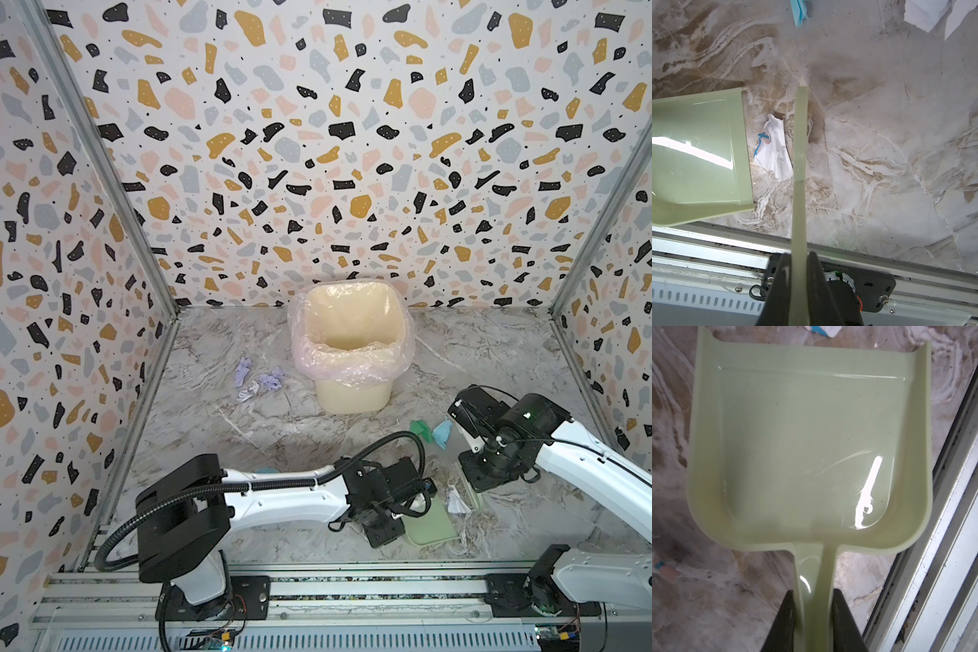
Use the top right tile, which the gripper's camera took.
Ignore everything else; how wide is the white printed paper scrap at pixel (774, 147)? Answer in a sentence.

The white printed paper scrap at pixel (774, 147) is approximately 0.036 m in width.

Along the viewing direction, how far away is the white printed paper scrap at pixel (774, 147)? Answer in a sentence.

The white printed paper scrap at pixel (774, 147) has a depth from the camera of 0.217 m.

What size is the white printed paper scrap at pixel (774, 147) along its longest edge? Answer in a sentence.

Tip to tip, the white printed paper scrap at pixel (774, 147) measures about 0.062 m.

